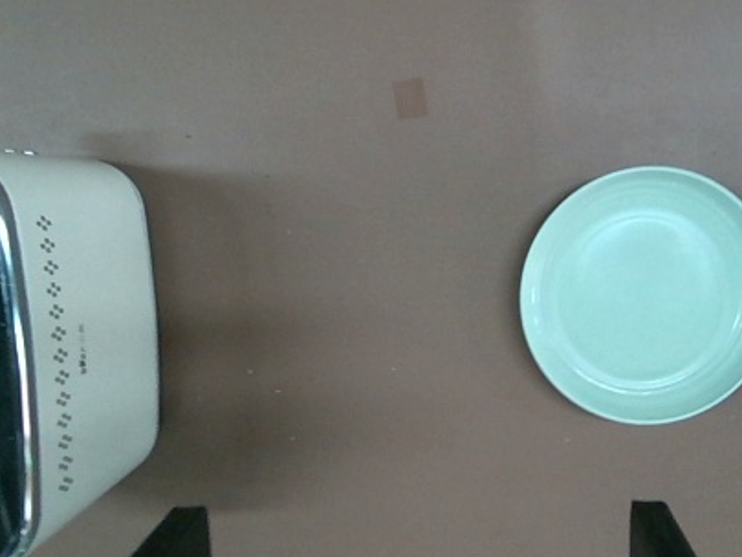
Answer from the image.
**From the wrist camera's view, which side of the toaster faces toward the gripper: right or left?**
right

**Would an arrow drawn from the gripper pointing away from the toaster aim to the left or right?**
right

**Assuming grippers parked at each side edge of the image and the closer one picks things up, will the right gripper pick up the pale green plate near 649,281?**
yes

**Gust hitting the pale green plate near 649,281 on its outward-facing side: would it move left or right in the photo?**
left

